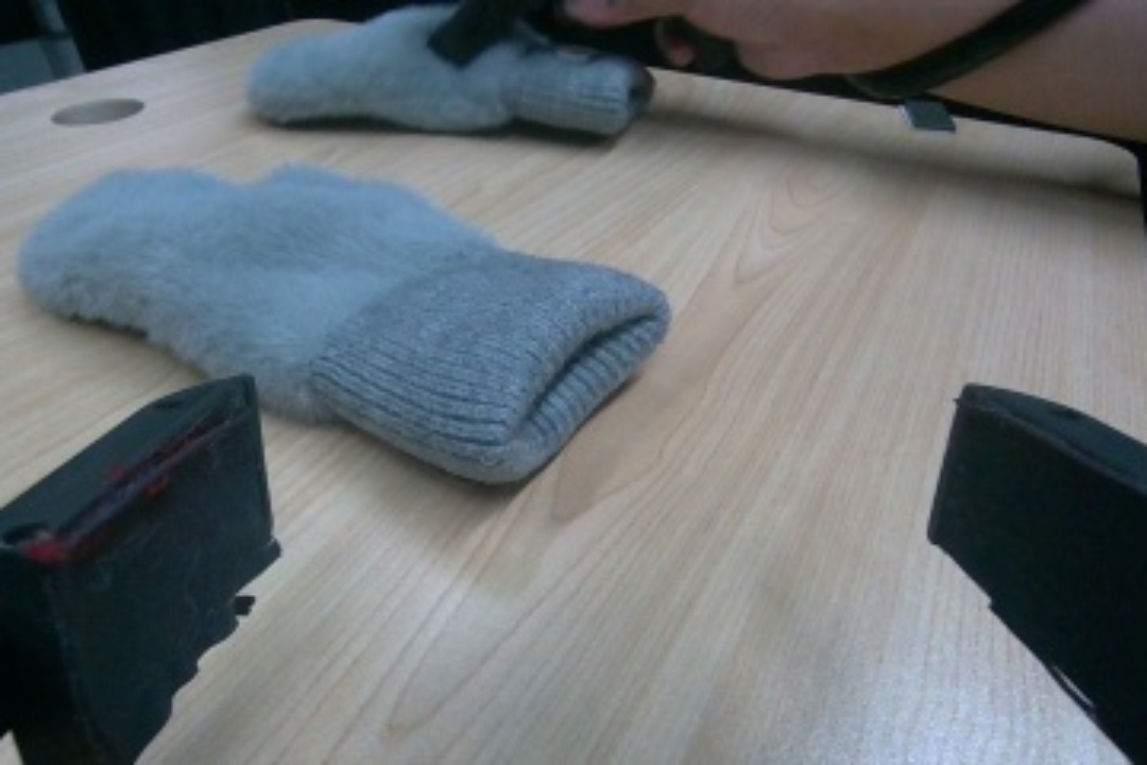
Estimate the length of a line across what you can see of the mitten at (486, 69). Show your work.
Actual size ≈ 20.9 cm
Opposite edges: (256, 65), (645, 72)
Apparent size = sqrt((645 - 256)^2 + (72 - 65)^2) = 389 px
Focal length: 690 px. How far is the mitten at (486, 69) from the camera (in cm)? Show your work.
Depth = focal length * actual size / apparent size = 690 * 20.9 / 389 = 37.1 cm
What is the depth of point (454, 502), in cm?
17.1
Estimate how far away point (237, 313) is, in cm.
19.8
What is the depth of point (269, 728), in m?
0.13
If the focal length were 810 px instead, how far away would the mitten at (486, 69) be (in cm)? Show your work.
Depth = focal length * actual size / apparent size = 810 * 20.9 / 389 = 43.5 cm
